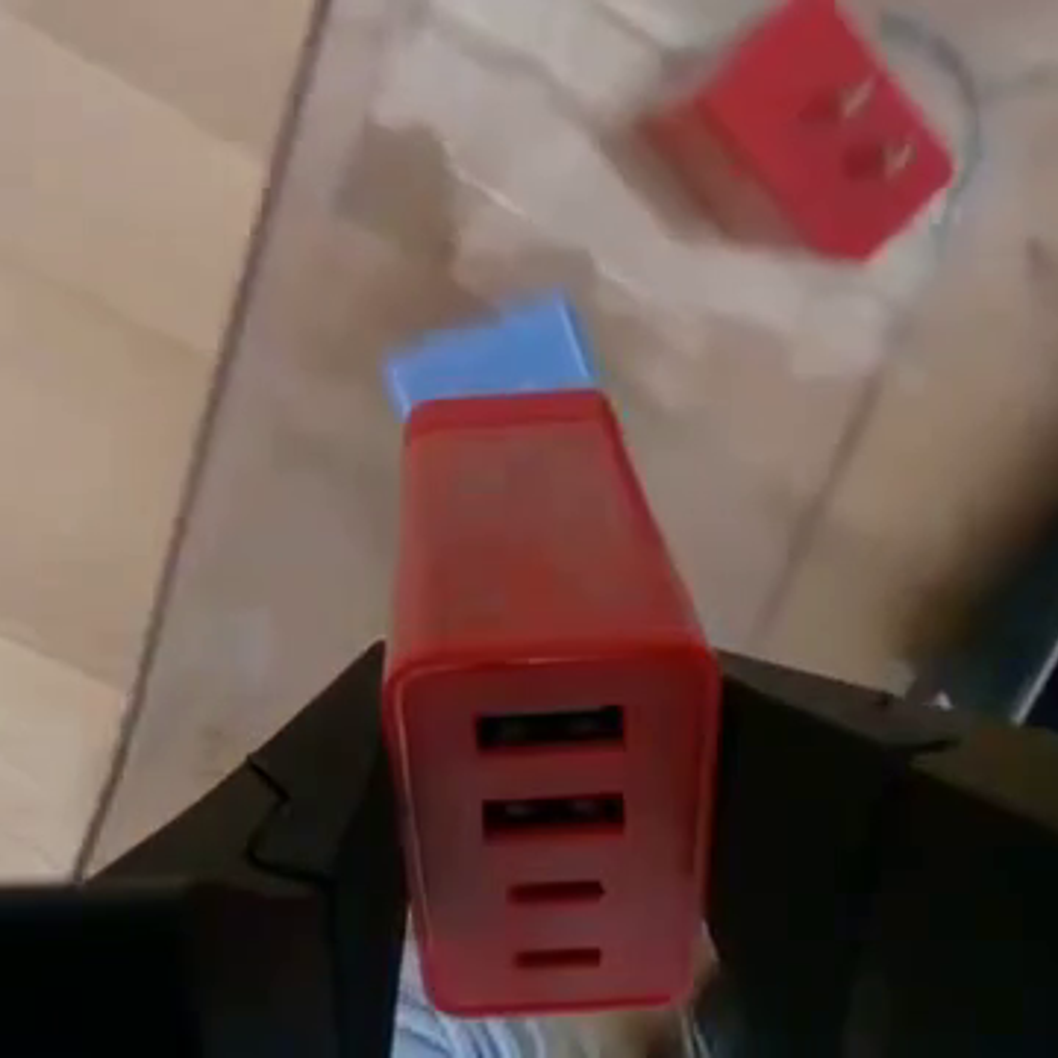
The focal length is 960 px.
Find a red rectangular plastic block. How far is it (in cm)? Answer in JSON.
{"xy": [553, 674], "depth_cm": 7.6}
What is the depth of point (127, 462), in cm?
24.5
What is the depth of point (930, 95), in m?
0.230
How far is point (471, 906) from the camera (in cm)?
8.7
